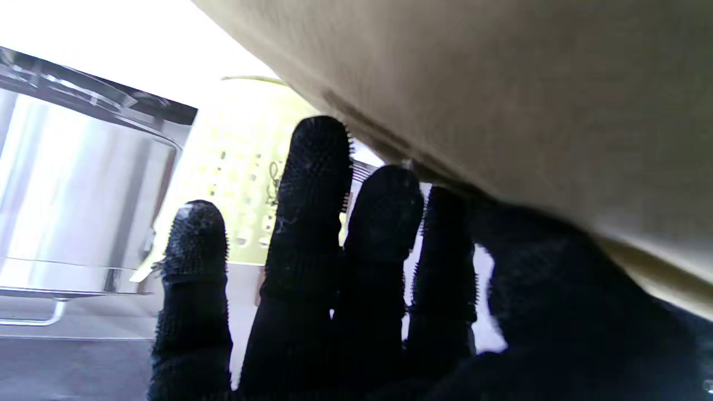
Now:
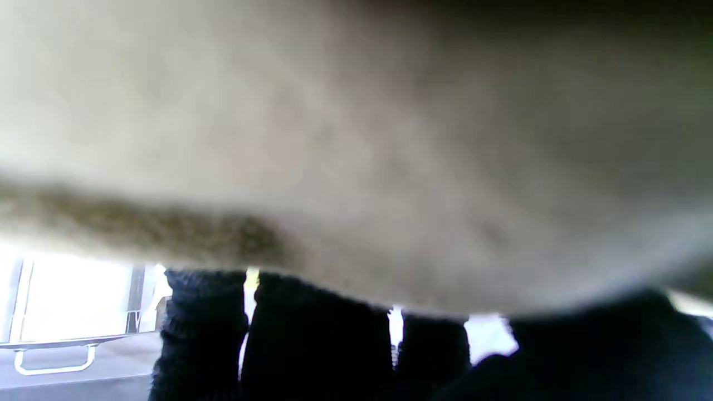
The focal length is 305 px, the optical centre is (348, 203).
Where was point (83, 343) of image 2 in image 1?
[52, 296]
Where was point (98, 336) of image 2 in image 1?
[70, 290]
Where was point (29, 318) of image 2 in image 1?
out of view
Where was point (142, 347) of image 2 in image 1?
[119, 309]
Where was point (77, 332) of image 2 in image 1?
[46, 283]
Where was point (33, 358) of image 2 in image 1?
out of view
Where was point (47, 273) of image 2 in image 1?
[19, 211]
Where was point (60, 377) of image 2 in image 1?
[21, 330]
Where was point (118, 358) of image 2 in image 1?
[89, 318]
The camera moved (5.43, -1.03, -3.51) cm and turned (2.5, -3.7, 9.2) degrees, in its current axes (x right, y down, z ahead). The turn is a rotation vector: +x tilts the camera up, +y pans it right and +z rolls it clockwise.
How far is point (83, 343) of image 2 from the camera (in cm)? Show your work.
In image 1: (52, 296)
Lens distortion: small
Without the rotation = (52, 296) rotated by (-2.5, 3.7, -9.2) degrees = (102, 348)
Disparity in x = 102 − 83 = 19 px
Pixels from centre = 102 − 348 = -246 px
Depth = (focal length × move right − pixels from centre × move ahead) ÷ disparity = (305 × 5.43 − (-246) × (-3.51)) ÷ 19 = (1656.15 − 863.46) ÷ 19 = 792.69 ÷ 19 = 41.7 cm
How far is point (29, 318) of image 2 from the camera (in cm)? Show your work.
In image 1: out of view, so can't triangulate
Depth by eye ≈ 39.8 cm
